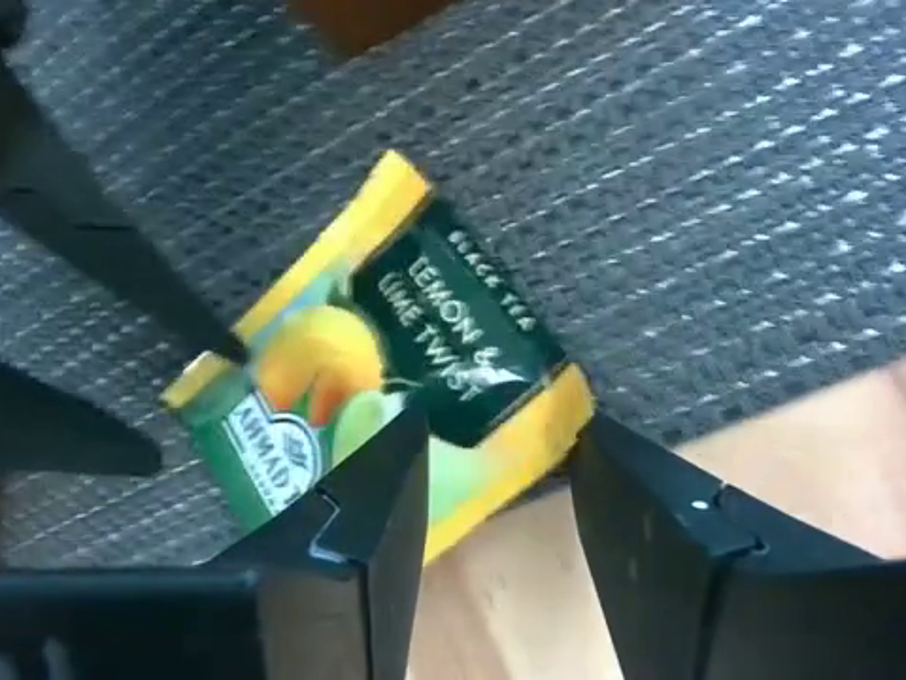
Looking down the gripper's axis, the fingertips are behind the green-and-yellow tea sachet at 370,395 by 1.3 centimetres.
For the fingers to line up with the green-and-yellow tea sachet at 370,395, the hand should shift 2.6 centimetres left.
